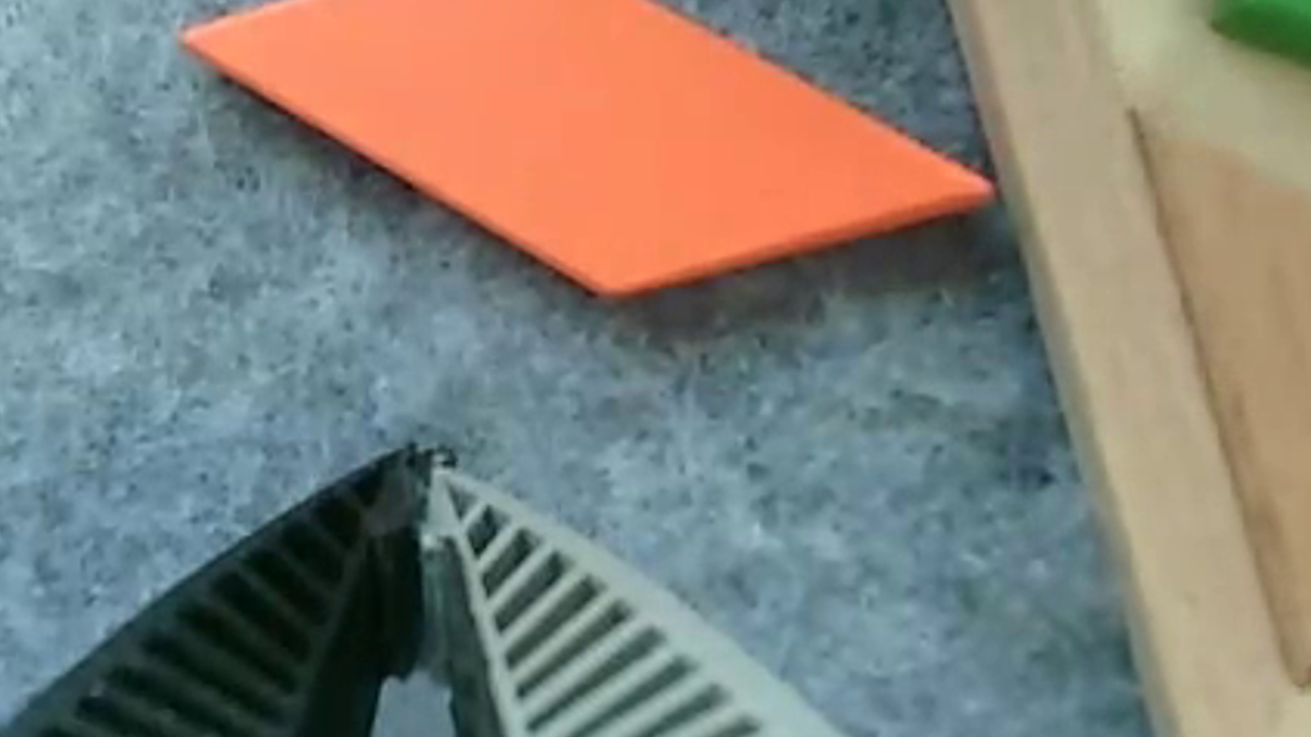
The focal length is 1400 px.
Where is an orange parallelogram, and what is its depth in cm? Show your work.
Pixel: (500, 72)
Endpoints: (517, 246), (650, 1)
Size in pixels = √((650 - 517)² + (246 - 1)²) = 279 px
Actual size ≈ 2.5 cm
Depth = focal length · actual size / size in pixels = 1400 · 2.5 / 279 = 12.5 cm
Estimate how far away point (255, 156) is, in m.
0.138
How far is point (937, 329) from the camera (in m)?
0.127
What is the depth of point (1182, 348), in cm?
11.6
